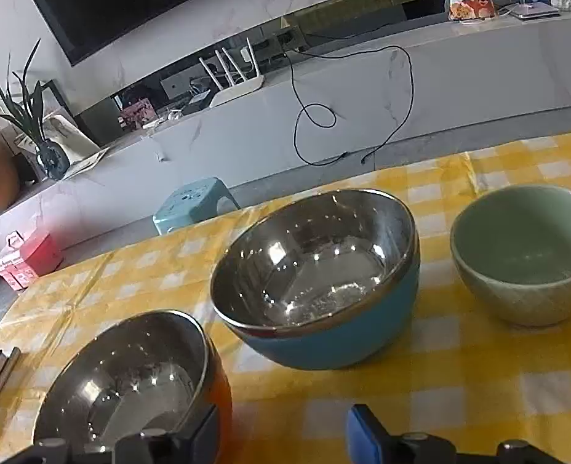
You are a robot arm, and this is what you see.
Q1. Let me know the depth of pixel <383, 334>. [centimetres] Number only.
A1. 23.9

Q2. is pixel <224, 296> behind pixel <458, 63> depth-wise
A2. no

Q3. I'd like to know the distance between pixel <493, 95> and the blue steel-lined bowl at <317, 277>. [centimetres] Number only.
A3. 126.5

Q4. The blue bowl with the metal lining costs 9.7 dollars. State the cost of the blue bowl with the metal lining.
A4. 9.7 dollars

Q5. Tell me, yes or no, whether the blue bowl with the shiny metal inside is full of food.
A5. No, it looks empty.

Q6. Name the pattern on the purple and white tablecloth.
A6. The tablecloth is yellow and white rather than purple and white, and its pattern is checked.

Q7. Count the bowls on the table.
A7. There are three bowls on the table.

Q8. How much distance separates the camera from the blue steel-lined bowl at <317, 277>? [centimetres] Number only.
A8. 29.1

